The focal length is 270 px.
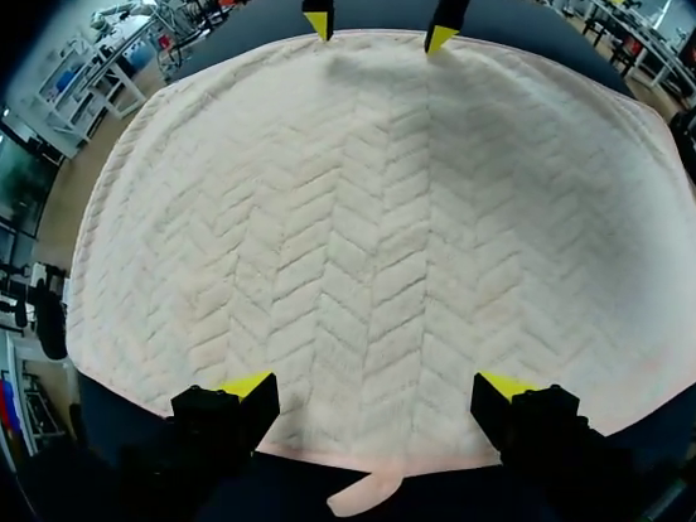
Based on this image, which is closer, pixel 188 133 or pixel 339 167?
pixel 339 167

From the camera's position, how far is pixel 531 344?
0.359ft

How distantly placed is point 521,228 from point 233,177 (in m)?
0.181

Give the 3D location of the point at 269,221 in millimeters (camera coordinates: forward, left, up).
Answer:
(148, 45, 23)

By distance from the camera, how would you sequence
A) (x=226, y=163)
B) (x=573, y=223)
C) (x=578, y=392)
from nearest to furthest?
(x=578, y=392) → (x=573, y=223) → (x=226, y=163)

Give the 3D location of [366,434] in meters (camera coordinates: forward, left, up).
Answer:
(0.110, -0.007, -0.084)

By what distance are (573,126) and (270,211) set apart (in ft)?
0.790

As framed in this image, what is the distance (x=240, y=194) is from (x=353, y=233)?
79 mm

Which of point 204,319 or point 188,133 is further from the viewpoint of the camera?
point 188,133

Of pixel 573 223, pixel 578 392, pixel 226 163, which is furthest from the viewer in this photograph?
pixel 226 163

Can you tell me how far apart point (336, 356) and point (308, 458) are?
0.059 metres

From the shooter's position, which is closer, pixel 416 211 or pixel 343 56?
pixel 416 211

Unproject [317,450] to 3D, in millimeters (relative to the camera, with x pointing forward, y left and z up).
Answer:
(110, 18, -95)

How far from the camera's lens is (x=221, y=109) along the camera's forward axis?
18.8 cm

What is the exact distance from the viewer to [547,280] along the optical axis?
0.117 metres

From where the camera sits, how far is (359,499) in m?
0.096

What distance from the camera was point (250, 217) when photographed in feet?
0.496

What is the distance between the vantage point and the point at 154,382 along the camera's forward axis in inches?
5.08

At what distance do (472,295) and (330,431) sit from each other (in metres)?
0.098

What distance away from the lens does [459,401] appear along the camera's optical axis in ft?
0.354

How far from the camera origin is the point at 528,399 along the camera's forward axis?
0.065 meters

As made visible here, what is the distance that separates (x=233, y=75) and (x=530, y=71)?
11.22 inches

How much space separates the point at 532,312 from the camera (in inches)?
4.48
